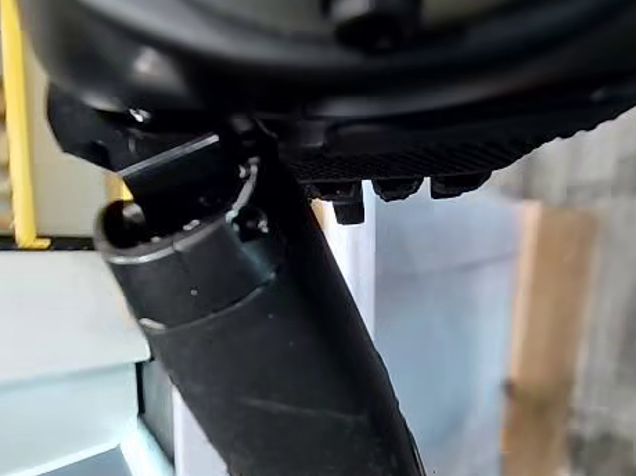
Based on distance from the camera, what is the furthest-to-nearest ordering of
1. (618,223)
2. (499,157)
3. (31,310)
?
(31,310) > (618,223) > (499,157)

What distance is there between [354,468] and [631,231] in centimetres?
63.4

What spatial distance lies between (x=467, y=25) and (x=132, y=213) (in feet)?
0.204

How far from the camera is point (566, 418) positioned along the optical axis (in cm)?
62.2

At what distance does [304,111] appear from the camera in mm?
64

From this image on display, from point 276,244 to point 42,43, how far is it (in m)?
0.039

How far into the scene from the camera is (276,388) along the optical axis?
0.216 feet

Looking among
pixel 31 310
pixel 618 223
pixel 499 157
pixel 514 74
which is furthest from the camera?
pixel 31 310

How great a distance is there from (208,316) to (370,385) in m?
0.033

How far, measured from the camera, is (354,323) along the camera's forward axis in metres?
0.074

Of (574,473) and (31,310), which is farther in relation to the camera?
(31,310)

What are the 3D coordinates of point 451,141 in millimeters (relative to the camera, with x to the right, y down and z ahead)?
(22, -16, 70)

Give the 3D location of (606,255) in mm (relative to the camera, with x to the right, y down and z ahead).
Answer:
(405, 24, 570)

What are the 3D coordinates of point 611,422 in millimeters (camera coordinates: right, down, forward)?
(429, 269, 563)

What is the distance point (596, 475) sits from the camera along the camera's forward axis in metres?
0.579

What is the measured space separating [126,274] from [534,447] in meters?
0.681

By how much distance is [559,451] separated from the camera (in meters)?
0.627

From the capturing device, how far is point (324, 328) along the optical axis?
0.067 metres

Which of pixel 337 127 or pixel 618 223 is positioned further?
pixel 618 223

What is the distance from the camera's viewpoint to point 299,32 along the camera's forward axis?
52mm

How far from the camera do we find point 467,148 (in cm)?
7.7

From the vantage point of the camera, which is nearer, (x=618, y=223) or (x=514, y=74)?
(x=514, y=74)
